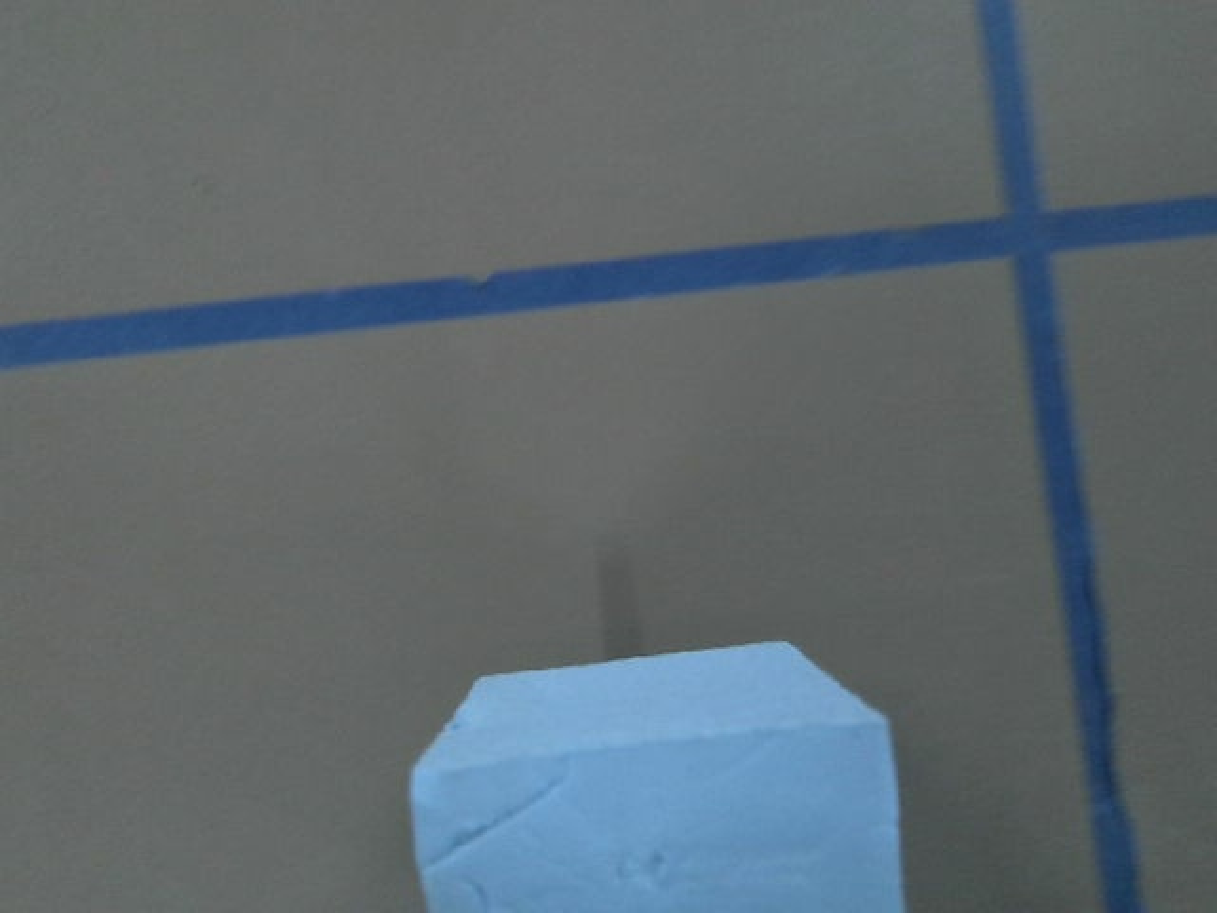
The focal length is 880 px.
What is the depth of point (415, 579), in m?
0.204
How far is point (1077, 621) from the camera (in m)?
0.212
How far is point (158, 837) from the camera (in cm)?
19.6
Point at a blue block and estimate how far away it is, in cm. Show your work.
Position in the image: (712, 780)
Endpoints: (413, 777), (894, 777)
Apparent span = 894 - 413 = 481 px
Actual span: about 6.6 cm
Depth = focal length * actual span / apparent span = 880 * 6.6 / 481 = 12.1 cm
